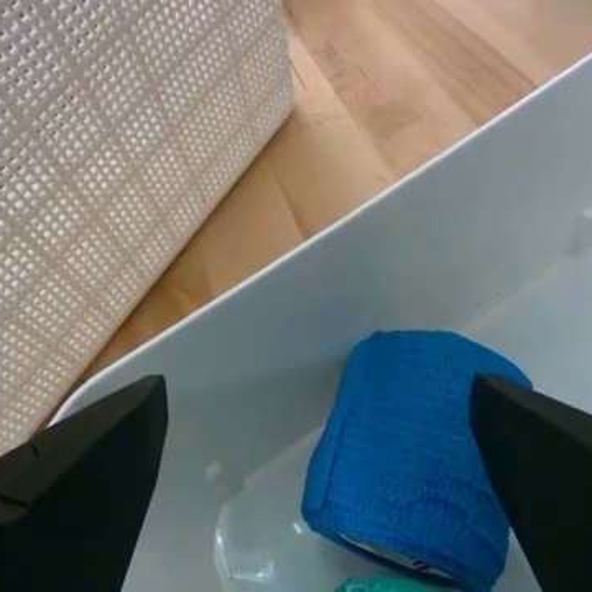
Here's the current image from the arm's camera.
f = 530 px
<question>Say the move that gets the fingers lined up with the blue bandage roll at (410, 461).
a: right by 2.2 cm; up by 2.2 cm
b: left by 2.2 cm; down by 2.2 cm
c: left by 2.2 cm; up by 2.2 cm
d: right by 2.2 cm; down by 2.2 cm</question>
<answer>d</answer>
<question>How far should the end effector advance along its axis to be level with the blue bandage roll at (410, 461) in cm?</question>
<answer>0.7 cm</answer>
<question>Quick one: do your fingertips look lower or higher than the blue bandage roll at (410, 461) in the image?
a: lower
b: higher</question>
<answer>b</answer>
